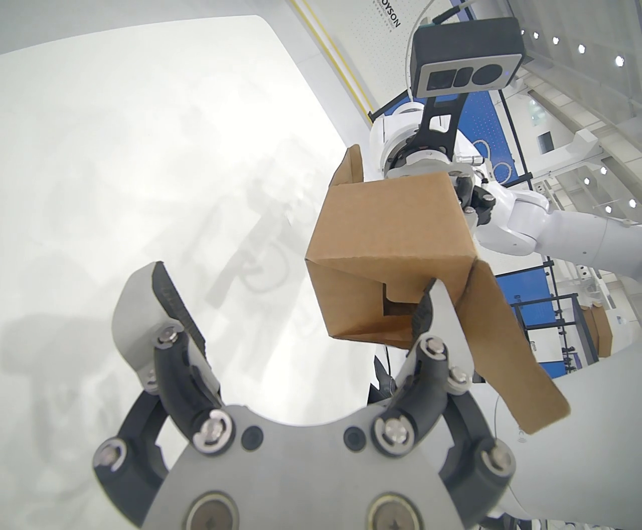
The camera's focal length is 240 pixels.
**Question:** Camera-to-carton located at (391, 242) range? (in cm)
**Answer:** Approximately 11.9 centimetres.

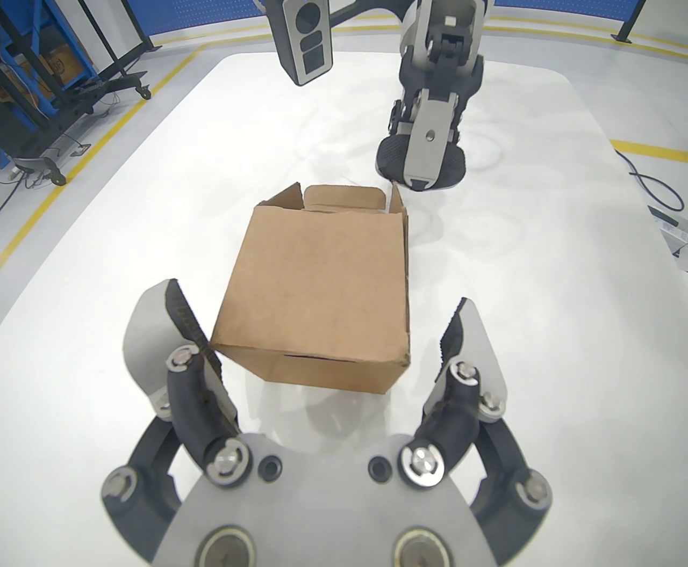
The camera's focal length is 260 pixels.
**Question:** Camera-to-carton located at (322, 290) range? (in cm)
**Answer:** Approximately 11.2 centimetres.

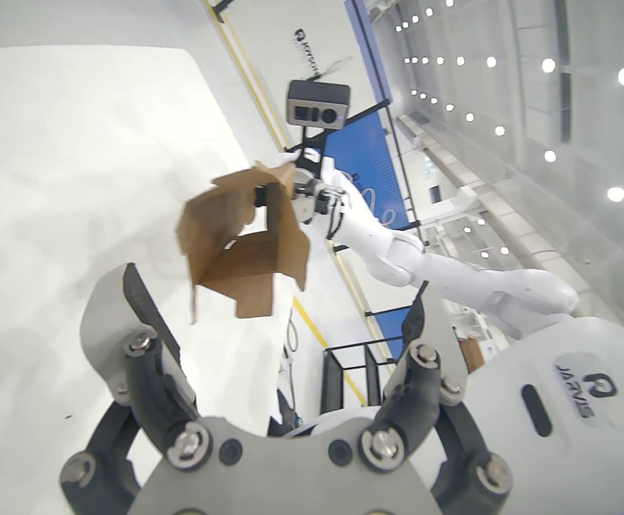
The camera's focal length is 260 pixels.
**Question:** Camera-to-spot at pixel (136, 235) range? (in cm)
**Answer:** Approximately 29.3 centimetres.

